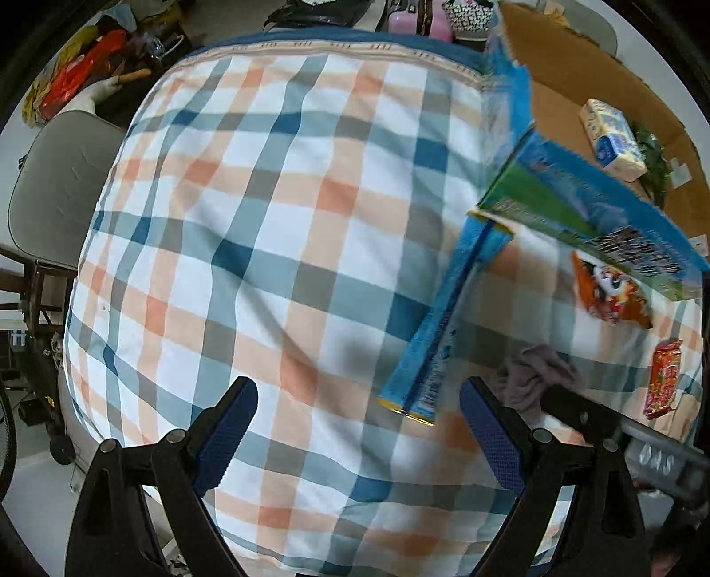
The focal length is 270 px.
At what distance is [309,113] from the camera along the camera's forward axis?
8.01 inches

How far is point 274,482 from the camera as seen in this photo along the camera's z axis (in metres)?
0.174

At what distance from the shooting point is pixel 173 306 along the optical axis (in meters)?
0.180

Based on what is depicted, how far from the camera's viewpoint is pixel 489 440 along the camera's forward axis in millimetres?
78

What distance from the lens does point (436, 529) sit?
0.177 m

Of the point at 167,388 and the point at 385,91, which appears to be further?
the point at 385,91

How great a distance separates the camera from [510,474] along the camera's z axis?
6.1cm

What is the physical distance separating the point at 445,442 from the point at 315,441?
0.098m

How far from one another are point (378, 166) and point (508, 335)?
0.537ft

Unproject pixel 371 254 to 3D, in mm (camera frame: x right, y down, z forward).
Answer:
(8, -32, 188)

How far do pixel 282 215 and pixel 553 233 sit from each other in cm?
21.4

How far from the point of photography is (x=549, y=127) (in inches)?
3.47

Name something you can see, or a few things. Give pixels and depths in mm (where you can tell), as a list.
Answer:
- pale wrapped pack [614, 137]
- checked cloth [266, 221]: 193 mm
- open cardboard box [559, 102]

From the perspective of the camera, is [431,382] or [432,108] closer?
[431,382]

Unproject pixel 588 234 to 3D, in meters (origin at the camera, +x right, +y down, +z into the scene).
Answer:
(0.174, -0.050, 0.148)

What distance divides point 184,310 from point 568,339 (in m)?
0.314

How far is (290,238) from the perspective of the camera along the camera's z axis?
0.625 ft
